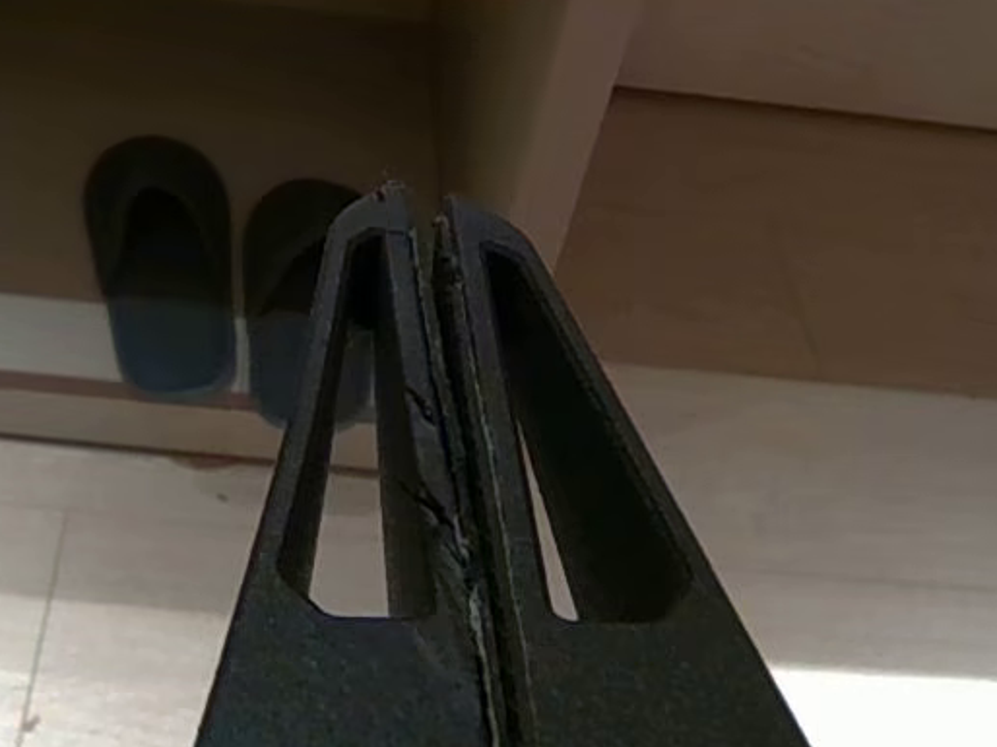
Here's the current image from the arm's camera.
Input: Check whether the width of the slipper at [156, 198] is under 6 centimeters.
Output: No
